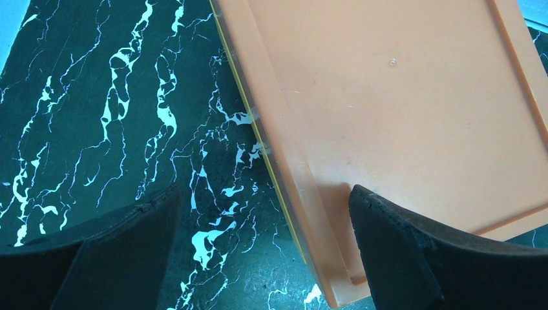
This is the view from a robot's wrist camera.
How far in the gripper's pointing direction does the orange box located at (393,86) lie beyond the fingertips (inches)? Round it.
approximately 2 inches
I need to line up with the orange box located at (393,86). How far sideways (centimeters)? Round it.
7 centimeters right
